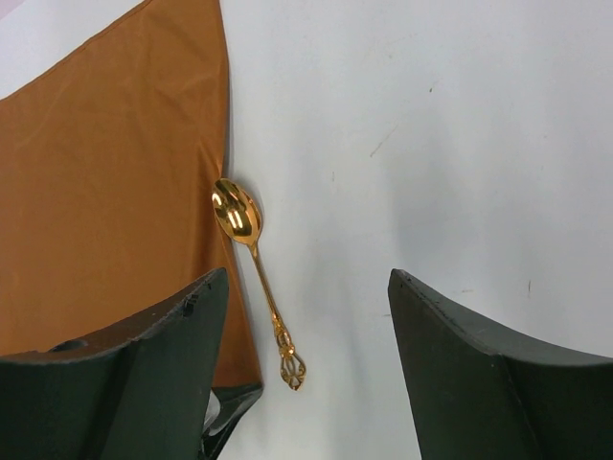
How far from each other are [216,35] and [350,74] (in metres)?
0.168

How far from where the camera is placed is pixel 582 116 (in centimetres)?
25.1

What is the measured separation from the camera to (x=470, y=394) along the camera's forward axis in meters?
0.074

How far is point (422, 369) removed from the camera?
10.5 centimetres

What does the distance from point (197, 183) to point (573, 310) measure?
34.4 cm

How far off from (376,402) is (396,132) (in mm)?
222

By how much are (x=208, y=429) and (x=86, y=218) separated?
0.348 metres

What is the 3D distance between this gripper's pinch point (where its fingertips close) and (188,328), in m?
0.058

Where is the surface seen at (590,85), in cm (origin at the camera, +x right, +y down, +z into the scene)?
(18.9, -9.9, 25.0)

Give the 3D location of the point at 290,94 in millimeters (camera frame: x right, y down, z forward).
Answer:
(-19, -132, 356)

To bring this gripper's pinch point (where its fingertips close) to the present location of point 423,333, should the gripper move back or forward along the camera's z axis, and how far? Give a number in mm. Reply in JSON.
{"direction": "back", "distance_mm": 45}

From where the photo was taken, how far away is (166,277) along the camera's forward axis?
1.360 feet

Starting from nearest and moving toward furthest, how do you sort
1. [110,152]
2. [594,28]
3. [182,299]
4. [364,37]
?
[182,299] → [594,28] → [364,37] → [110,152]

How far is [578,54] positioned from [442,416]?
280 millimetres

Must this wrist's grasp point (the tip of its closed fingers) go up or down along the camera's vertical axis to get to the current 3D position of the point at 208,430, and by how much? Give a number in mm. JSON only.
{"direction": "down", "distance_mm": 123}

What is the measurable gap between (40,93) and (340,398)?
0.592 meters

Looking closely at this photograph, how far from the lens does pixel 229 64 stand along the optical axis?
392 mm

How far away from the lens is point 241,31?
1.271ft

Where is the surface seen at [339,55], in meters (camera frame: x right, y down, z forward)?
(0.026, -0.160, 0.336)

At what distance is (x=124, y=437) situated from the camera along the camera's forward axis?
0.234 feet

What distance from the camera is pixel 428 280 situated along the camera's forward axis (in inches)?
11.46

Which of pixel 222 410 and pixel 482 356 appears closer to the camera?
pixel 482 356

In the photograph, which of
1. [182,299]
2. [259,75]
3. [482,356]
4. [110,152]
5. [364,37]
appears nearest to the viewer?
[482,356]

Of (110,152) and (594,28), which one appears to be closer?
(594,28)

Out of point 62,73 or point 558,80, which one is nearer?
point 558,80

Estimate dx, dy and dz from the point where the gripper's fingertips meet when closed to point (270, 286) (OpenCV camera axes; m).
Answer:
(-0.037, 0.034, 0.206)

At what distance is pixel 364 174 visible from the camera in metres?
0.319
